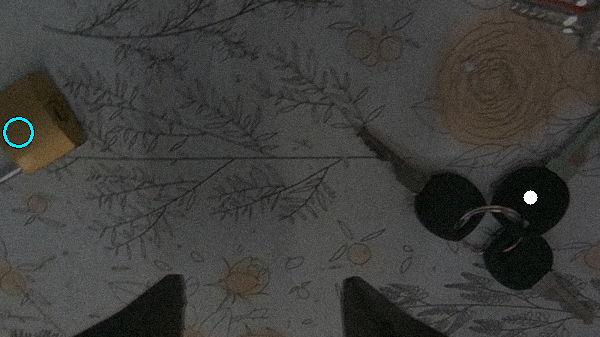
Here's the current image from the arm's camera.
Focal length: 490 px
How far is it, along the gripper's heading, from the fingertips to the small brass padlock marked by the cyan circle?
5.7 centimeters
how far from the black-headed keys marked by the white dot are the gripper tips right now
9.8 centimeters
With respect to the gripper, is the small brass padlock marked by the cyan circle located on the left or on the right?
Left
